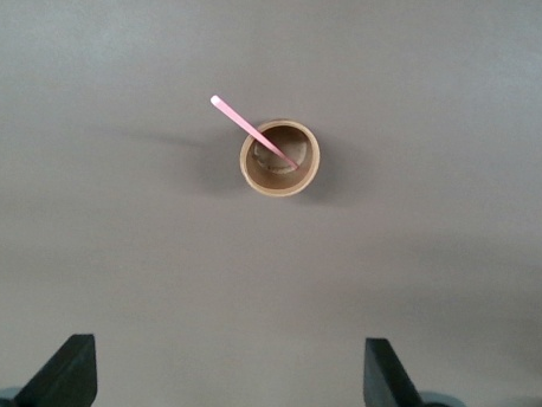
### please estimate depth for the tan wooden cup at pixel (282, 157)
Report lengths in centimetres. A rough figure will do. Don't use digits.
fifty-three centimetres

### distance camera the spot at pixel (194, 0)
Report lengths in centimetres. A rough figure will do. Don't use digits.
fifty-six centimetres

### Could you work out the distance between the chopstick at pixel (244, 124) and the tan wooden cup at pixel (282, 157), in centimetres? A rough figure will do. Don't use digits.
twelve centimetres

